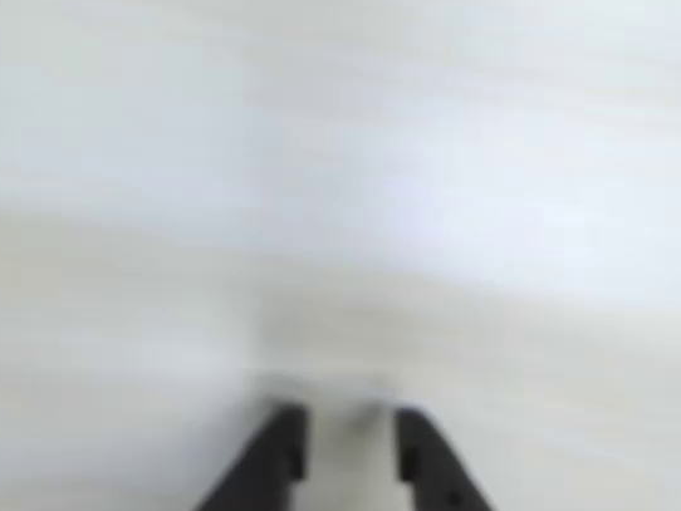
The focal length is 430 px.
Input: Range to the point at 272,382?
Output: 117mm.
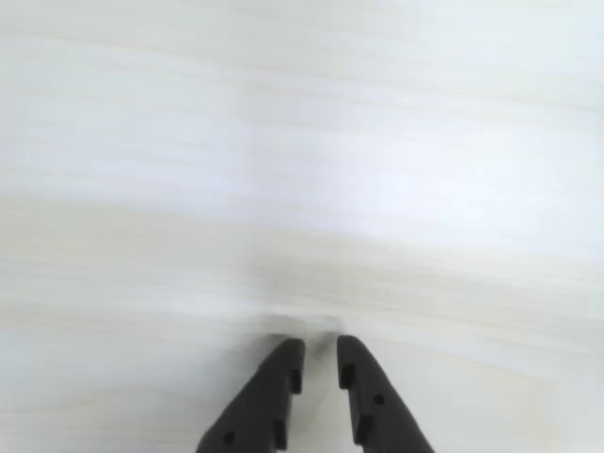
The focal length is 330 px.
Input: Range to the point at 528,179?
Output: 119mm.
